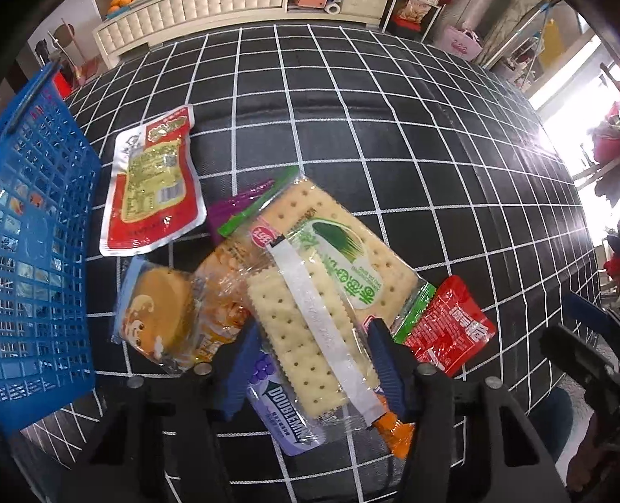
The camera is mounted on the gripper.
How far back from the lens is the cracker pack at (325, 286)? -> About 11.9 centimeters.
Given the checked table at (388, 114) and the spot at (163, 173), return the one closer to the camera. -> Looks like the spot at (163, 173).
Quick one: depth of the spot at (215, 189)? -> Approximately 16.4 centimeters.
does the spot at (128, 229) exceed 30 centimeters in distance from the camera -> no
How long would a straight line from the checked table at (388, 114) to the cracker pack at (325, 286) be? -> It's about 18.9 centimeters.
